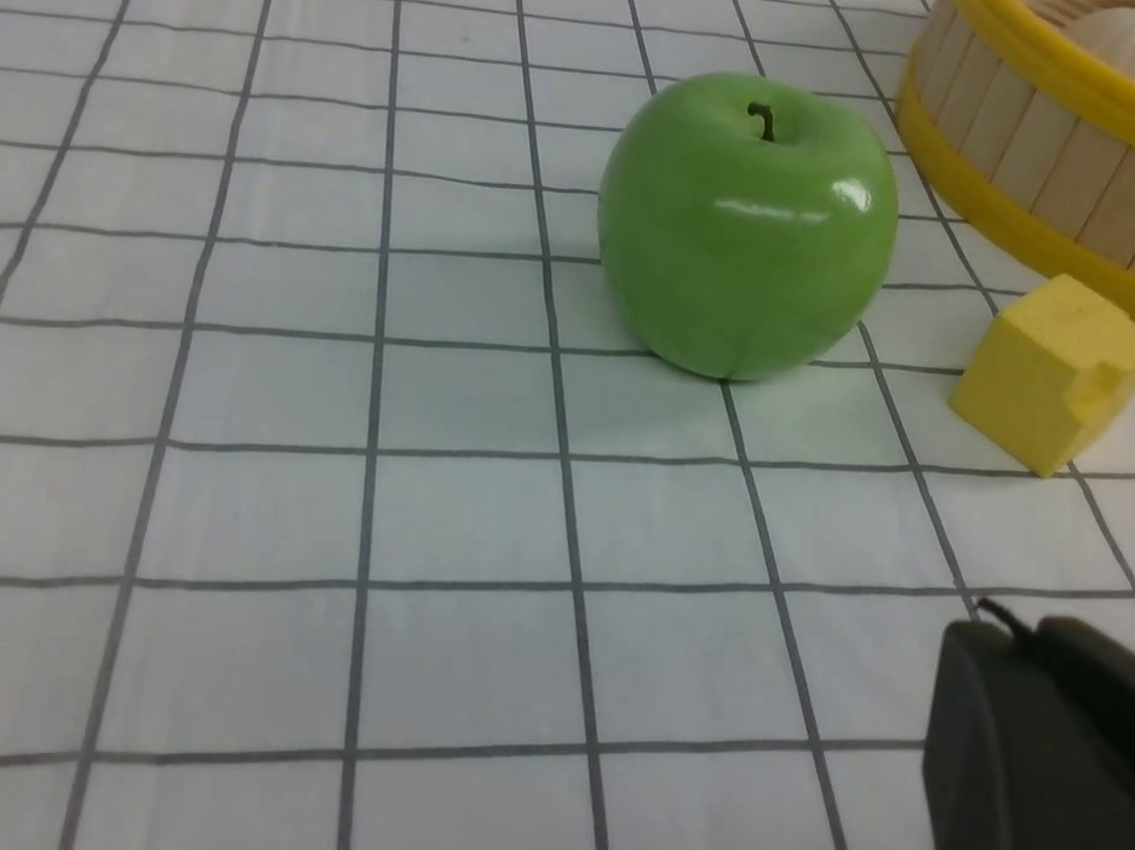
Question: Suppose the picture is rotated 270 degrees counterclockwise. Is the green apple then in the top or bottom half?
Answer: bottom

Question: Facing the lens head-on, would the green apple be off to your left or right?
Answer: left

